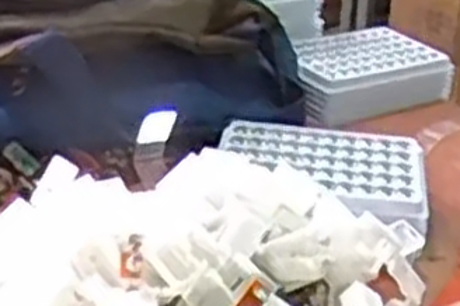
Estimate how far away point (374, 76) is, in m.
0.775
